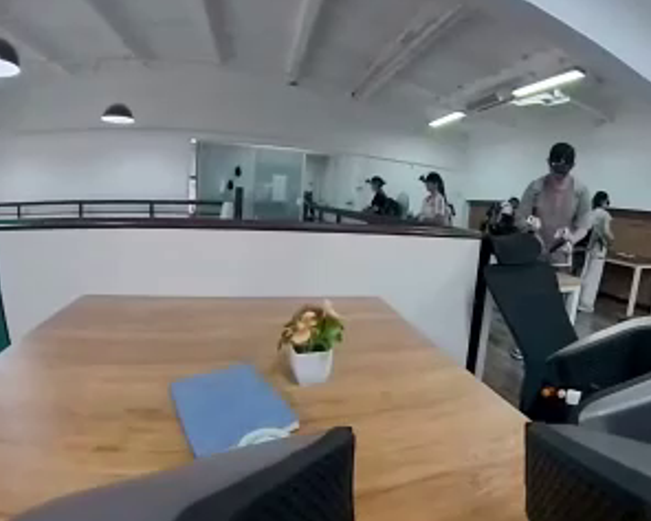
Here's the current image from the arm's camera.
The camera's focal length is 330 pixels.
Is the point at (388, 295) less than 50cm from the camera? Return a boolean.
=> false
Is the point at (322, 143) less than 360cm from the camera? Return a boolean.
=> false
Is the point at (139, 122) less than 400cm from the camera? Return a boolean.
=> false
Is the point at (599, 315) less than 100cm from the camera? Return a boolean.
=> false
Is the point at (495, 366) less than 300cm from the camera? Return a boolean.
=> true
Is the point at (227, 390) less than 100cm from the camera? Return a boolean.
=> true
